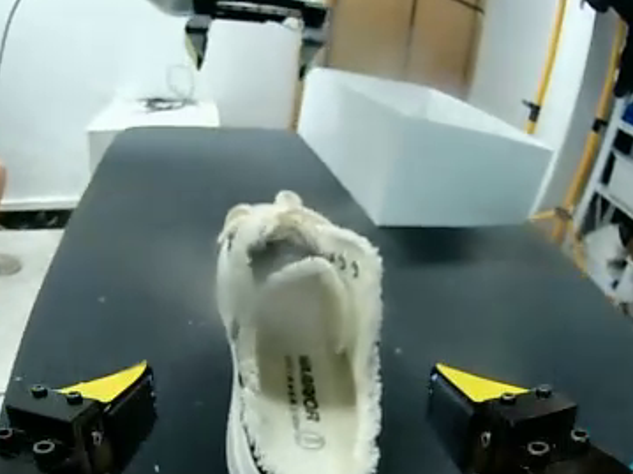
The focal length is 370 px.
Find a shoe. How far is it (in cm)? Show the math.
Pixel: (297, 274)
Endpoints: (233, 358), (378, 358)
Size in pixels = 378 - 233 = 145 px
Physical size ≈ 7.4 cm
Distance = focal length × physical size / size in pixels = 370 × 7.4 / 145 = 18.9 cm
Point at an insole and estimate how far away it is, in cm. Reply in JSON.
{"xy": [307, 409], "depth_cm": 19.2}
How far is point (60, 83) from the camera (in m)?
1.27
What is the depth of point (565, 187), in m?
1.85
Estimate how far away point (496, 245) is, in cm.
46.0
